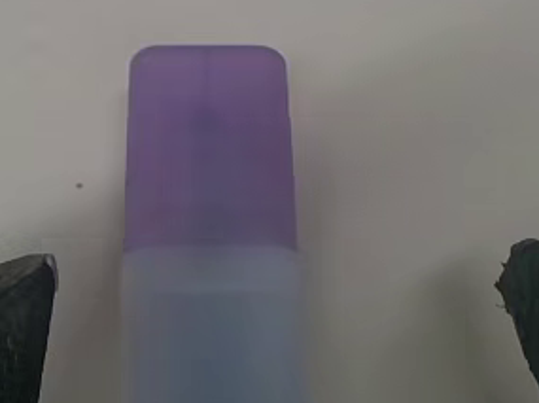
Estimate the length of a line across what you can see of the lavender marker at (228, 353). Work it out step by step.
Actual span ≈ 2.4 cm
Opposite edges: (123, 353), (301, 353)
Span in pixels = 301 − 123 = 178 px
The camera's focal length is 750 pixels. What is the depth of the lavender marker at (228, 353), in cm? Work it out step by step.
Distance from the camera = focal length × actual span / span in pixels = 750 × 2.4 / 178 = 10.1 cm
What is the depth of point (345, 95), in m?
0.134
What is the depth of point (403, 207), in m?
0.124
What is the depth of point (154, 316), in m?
0.103
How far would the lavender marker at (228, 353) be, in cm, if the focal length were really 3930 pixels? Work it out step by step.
Distance from the camera = focal length × actual span / span in pixels = 3930 × 2.4 / 178 = 53.0 cm
